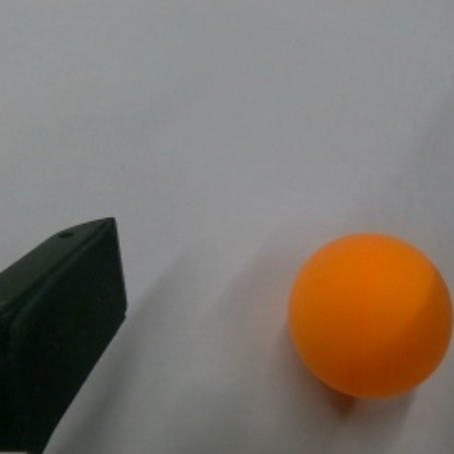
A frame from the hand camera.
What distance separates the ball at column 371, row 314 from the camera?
8.7 centimeters

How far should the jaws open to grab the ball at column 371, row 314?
3.8 centimeters

